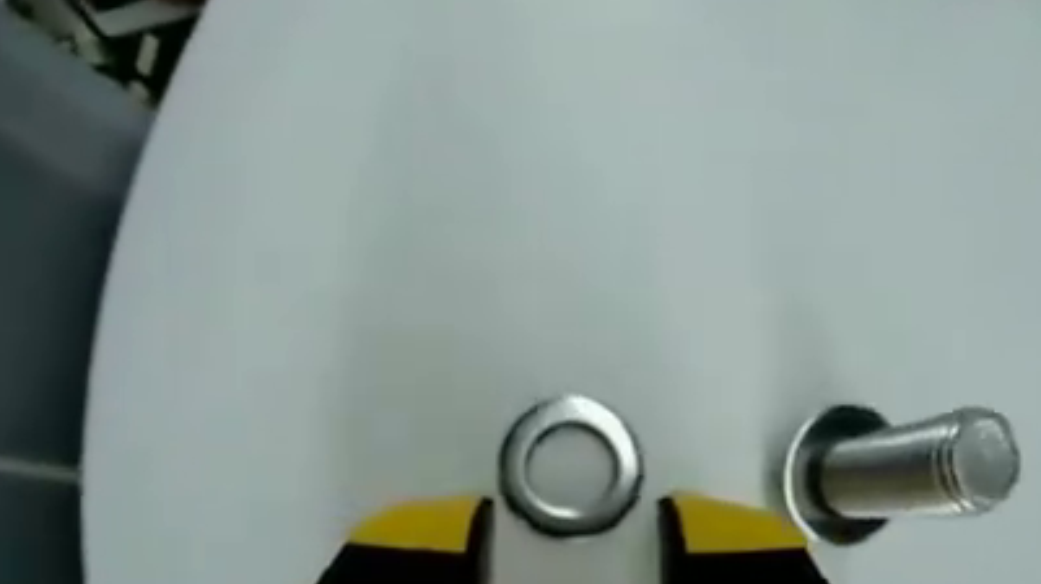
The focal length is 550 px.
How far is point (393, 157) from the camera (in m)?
0.17
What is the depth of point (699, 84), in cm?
18.0
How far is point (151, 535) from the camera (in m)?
0.12
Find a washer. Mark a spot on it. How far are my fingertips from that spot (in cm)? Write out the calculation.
Where the fingertips would meet: at (571, 512), depth ≈ 12.5 cm
Washer: at (564, 413), depth ≈ 13.7 cm
Forward = object depth - fingertip depth = 13.7 - 12.5 = 1.2 cm
Right of the fingertips ≈ -0.2 cm
Down from the fingertips ≈ -2.3 cm
Total distance = √(forward² + right² + down²) = √(1.2² + (-0.2)² + (-2.3)²) = 2.6 cm
